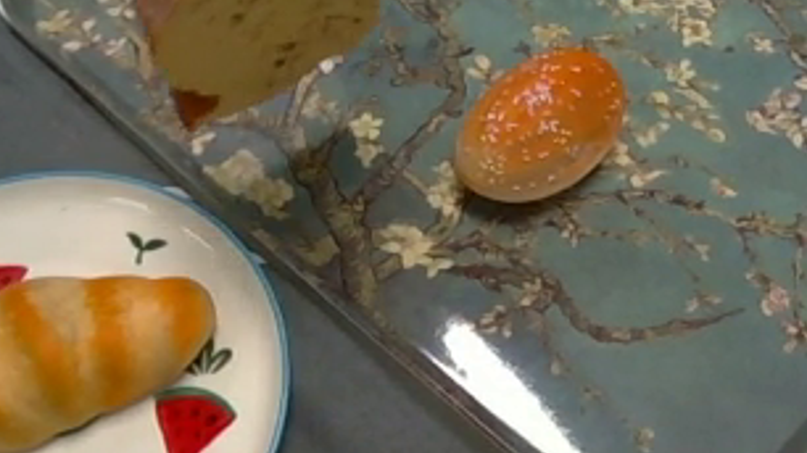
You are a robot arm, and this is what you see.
Operator: If a sheet slid horizontally across the camera's lens and covered the round bun at (539, 122) before the long striped roll at (43, 364), which side did it come in from, left or right?
Robot: right
Operator: If the round bun at (539, 122) were knocked straight sideways toward the closer of the photo's left and right edges, which edge would it head for, left or right?
Robot: right
